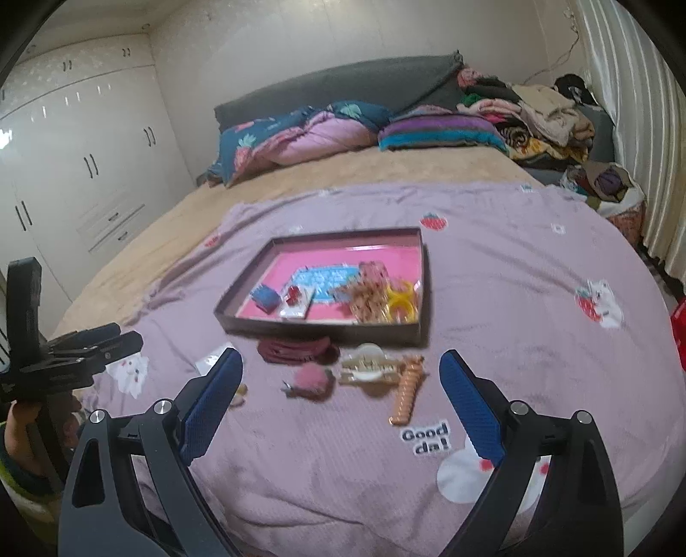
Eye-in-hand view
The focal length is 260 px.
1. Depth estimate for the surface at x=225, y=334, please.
388 millimetres
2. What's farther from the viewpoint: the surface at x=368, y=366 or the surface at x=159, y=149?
the surface at x=159, y=149
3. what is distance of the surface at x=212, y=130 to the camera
2159 millimetres
